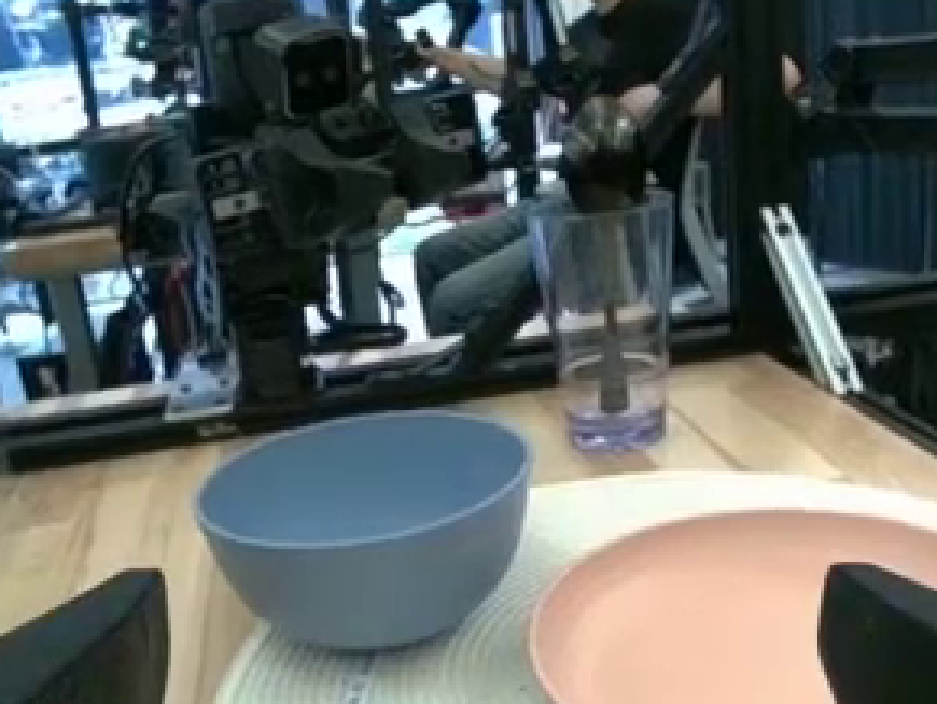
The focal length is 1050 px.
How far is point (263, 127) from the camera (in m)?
0.580
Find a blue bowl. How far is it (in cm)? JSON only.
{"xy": [408, 557], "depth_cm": 41.0}
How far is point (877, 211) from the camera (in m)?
3.179
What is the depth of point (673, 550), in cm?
46.5
